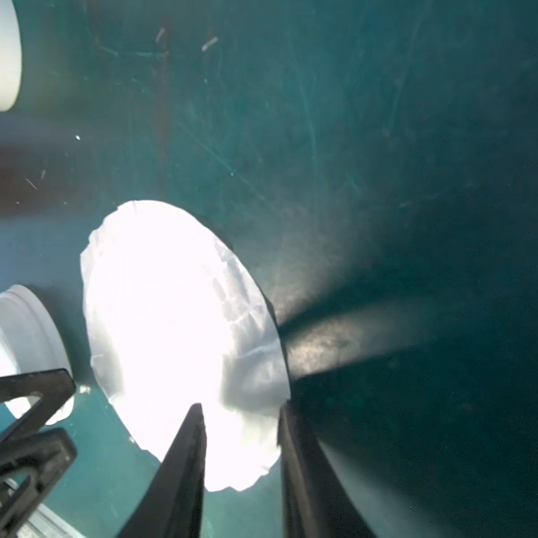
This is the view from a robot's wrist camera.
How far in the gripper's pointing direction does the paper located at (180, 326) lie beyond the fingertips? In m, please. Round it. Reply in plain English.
0.03 m more.
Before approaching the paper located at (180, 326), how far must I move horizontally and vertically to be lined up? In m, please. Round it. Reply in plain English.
Just 0.02 m left and 0.01 m up.
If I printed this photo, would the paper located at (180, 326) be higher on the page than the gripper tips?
Yes.
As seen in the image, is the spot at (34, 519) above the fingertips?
No.
